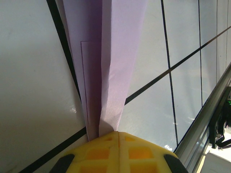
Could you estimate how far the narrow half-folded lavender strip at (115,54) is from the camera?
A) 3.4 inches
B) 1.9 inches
A
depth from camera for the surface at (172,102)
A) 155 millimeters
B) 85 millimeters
A
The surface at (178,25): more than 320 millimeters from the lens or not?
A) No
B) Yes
A
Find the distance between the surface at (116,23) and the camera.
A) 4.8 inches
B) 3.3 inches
B
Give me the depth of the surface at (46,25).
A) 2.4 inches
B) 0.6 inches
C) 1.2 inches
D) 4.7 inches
A
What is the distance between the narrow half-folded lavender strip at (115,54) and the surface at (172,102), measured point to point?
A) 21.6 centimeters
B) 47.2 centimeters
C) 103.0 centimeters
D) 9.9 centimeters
D
